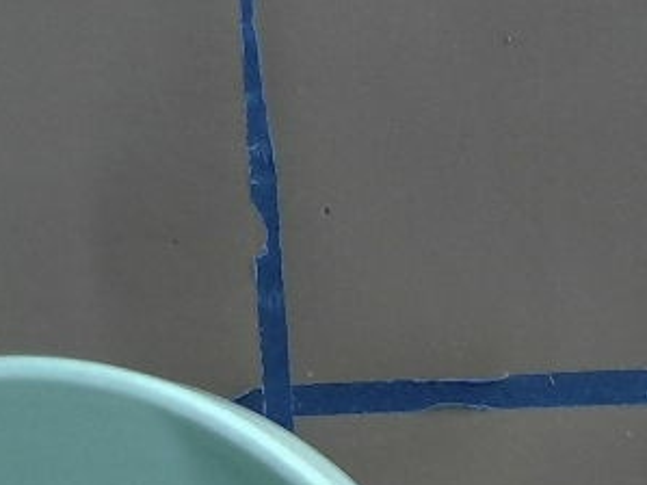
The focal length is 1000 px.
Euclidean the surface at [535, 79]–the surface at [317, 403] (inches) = 4.7
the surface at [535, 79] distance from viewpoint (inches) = 11.2
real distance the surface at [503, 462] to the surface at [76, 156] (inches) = 6.9
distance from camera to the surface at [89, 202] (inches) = 13.6
